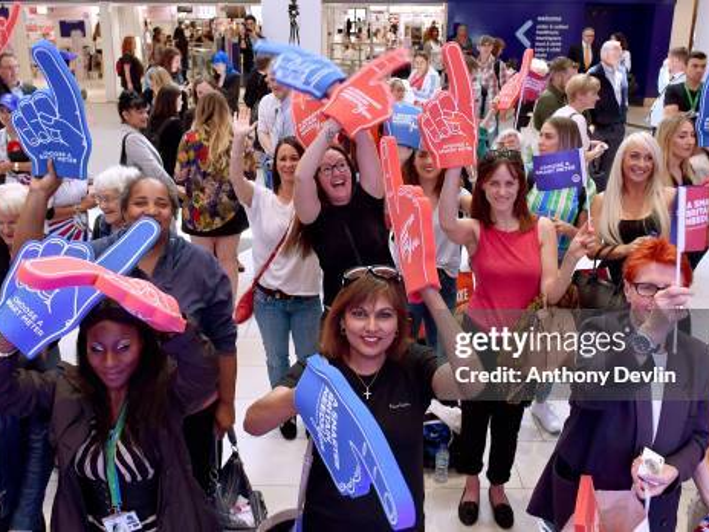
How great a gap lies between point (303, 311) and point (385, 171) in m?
1.23

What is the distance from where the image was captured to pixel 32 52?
2642mm

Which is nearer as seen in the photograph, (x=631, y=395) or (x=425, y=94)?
(x=631, y=395)

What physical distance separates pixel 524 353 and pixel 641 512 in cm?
101

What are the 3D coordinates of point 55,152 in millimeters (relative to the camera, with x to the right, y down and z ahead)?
(-1048, -399, 2633)

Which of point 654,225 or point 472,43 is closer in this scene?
point 654,225

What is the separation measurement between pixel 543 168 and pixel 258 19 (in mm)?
15847

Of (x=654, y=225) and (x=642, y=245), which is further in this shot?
(x=654, y=225)

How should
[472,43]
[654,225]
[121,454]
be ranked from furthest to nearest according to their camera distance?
[472,43] > [654,225] > [121,454]

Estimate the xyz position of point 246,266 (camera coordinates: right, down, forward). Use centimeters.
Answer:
(-91, 1, 632)

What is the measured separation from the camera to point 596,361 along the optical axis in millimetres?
2072

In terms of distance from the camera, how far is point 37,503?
6.88 feet

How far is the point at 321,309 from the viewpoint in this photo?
3654 mm

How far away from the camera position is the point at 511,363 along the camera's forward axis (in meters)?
3.08

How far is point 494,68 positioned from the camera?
11801mm

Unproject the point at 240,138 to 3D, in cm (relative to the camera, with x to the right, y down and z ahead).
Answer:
(-52, -58, 344)

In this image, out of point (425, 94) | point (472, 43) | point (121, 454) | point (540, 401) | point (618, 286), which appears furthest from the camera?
point (472, 43)

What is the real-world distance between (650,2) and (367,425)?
17035 mm

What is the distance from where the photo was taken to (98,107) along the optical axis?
16.5 m

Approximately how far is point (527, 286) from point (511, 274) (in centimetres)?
8

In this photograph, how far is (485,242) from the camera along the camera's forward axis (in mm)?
3032

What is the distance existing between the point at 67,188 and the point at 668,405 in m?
3.05

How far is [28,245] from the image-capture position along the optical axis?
6.07ft
